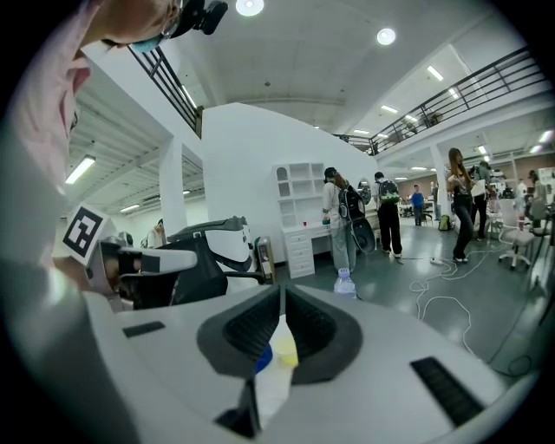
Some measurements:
Q: How far away does point (281,269) sit from the point where this was shot? Round it. Use a full sentence.
A: The distance between the camera and point (281,269) comes out to 2.3 m.
Q: If you measured straight from point (194,244) to point (369,120) with a ruler, what would you get? Round it. Tell me briefly.
A: The distance of point (194,244) from point (369,120) is about 8.3 m.
Q: Point (241,181) and point (194,244): which one is nearer to the camera? Use a full sentence.
A: Of point (241,181) and point (194,244), the shallower in depth is point (194,244).
